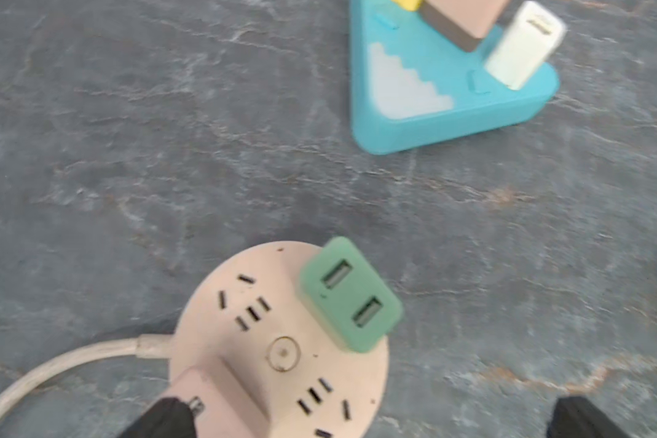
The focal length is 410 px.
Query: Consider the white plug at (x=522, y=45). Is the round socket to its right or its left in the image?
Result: Left.
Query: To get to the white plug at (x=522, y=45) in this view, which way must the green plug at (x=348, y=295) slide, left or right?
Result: Right.
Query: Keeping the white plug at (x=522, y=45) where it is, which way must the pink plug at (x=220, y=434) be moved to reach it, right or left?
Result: Right.
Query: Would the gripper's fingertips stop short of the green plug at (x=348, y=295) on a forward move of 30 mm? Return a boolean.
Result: True
